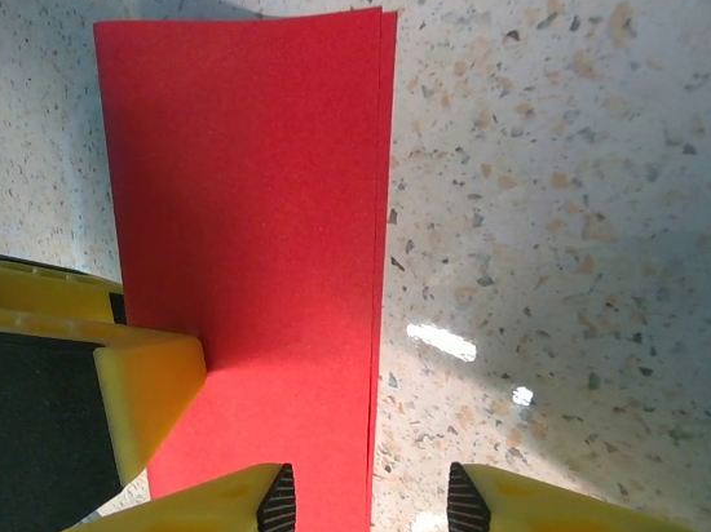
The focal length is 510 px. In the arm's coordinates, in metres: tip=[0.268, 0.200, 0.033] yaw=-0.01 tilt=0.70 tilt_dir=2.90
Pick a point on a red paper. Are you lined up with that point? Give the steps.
Red paper: at (248, 128)
Spot straight below the gripper: (447, 426)
Offset right in the image ~ -0.054 m
Offset up in the image ~ 0.064 m
Image right, in the arm's axes = (cos(yaw), sin(yaw)) = (cos(-0.01), sin(-0.01)) = (1.000, -0.010)
Image up, in the arm's axes = (-sin(yaw), cos(yaw)) = (0.010, 1.000)
Move = offset right * image right + offset up * image up = -0.054 * (1.000, -0.010) + 0.064 * (0.010, 1.000) = (-0.053, 0.065) m
Target = tip + move = (0.268, 0.200) + (-0.053, 0.065) = (0.215, 0.265) m
Length of the move = sqrt((-0.053)**2 + 0.065**2) = 0.084 m
Lined up (within 0.02 m)? 0.084 >= 0.02, so no
